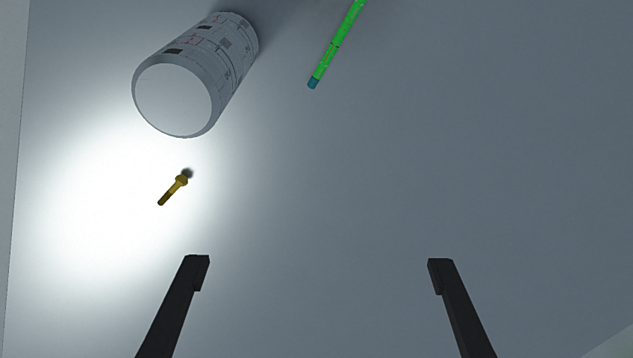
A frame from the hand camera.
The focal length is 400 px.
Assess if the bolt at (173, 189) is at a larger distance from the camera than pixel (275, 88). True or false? true
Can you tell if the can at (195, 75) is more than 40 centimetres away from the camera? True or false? false
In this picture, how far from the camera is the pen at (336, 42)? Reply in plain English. I'd say 33.2 centimetres.
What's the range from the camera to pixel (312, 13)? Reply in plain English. 32.8 centimetres.
